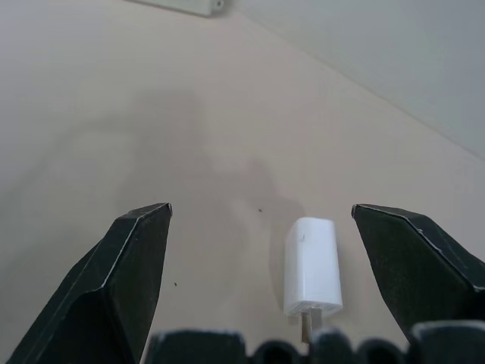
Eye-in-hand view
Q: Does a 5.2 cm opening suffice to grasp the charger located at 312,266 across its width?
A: yes
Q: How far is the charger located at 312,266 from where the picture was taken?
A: 16.3 cm
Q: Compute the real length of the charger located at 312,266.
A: 6.3 cm
